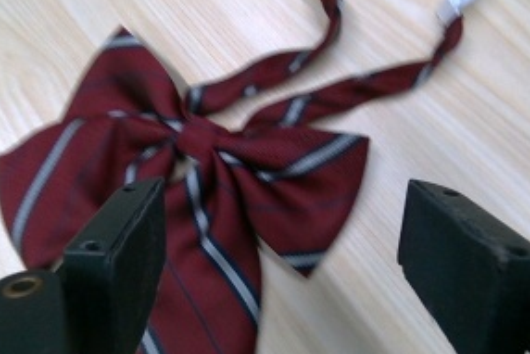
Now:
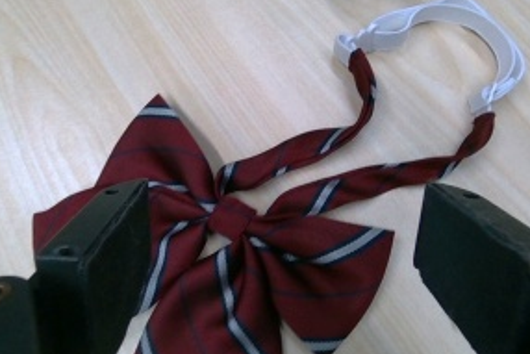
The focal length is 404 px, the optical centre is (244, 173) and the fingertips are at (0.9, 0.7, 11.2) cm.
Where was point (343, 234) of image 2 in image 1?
[318, 144]
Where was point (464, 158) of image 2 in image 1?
[435, 66]
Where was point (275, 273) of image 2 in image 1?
[249, 188]
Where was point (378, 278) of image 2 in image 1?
[356, 185]
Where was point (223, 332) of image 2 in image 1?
[198, 254]
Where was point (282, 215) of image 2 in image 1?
[253, 131]
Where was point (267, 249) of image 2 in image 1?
[240, 165]
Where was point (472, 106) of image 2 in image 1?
[441, 18]
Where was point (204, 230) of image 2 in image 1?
[173, 153]
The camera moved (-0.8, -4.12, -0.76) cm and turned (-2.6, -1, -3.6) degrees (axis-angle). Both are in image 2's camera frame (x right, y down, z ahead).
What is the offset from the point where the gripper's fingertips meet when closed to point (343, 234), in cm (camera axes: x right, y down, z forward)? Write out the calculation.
In image 1: (318, 144)
Lens distortion: small
Without the rotation = (318, 144) rotated by (2.6, 1, 3.6) degrees = (328, 130)
Shift in y = 130 - 234 = -104 px
Pixels from centre = 130 - 173 = -43 px
Depth = (focal length · move down - pixels from centre · move ahead) / shift = (404 · (-4.12) - (-43) · (-0.76)) / (-104) = (-1664.48 - 32.68) / (-104) = -1697.16 / (-104) = 16.3 cm
Right of the camera = (x - centre x) · depth / focal length = (343 - 244) · 16.3 / 404 = 4.0 cm
Down from the camera = (y - centre y) · depth / focal length = (234 - 173) · 16.3 / 404 = 2.5 cm
Offset = (right, down, depth) - fingertips = (4.0, 2.5, 16.3) - (0.9, 0.7, 11.2) = (3.1, 1.8, 5.1) cm
Between the fingers? no
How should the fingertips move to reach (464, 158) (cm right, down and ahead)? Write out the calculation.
In image 1: (435, 66)
Lens distortion: small
Without the rotation = (435, 66) rotated by (2.6, 1, 3.6) degrees = (453, 58)
Shift in y = 58 - 158 = -100 px
Pixels from centre = 58 - 173 = -115 px
Depth = (focal length · move down - pixels from centre · move ahead) / shift = (404 · (-4.12) - (-115) · (-0.76)) / (-100) = (-1664.48 - 87.4) / (-100) = -1751.88 / (-100) = 17.5 cm
Right of the camera = (x - centre x) · depth / focal length = (464 - 244) · 17.5 / 404 = 9.5 cm
Down from the camera = (y - centre y) · depth / focal length = (158 - 173) · 17.5 / 404 = -0.6 cm
Offset = (right, down, depth) - fingertips = (9.5, -0.6, 17.5) - (0.9, 0.7, 11.2) = (8.6, -1.3, 6.3) cm
Between the fingers? no
